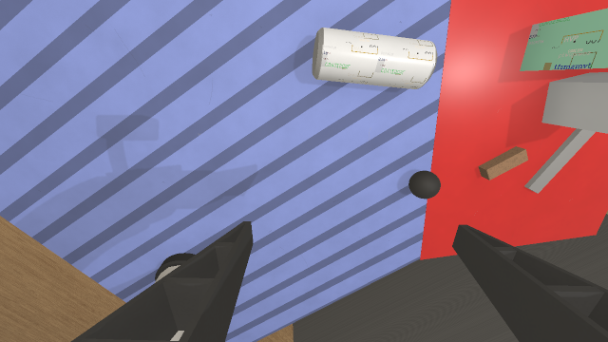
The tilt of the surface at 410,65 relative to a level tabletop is 6°.
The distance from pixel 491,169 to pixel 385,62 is 25.2 cm.
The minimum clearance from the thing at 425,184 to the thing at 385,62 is 12.2 cm.
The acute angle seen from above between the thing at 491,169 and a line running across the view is 31°.
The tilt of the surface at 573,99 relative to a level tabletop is 90°.
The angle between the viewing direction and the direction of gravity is 23°.
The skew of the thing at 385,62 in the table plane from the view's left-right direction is 5°.
